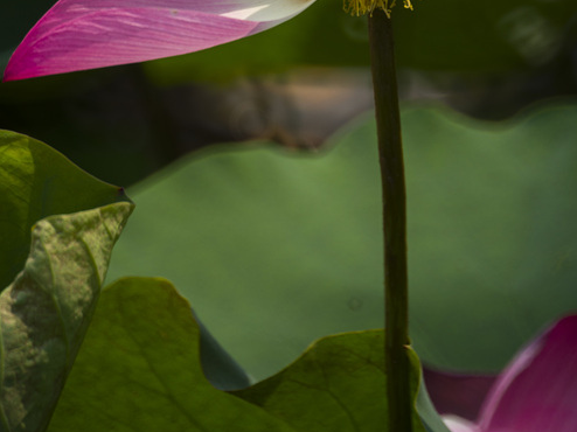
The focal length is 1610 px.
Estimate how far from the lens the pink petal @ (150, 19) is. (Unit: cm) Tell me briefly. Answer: Around 47.6cm.
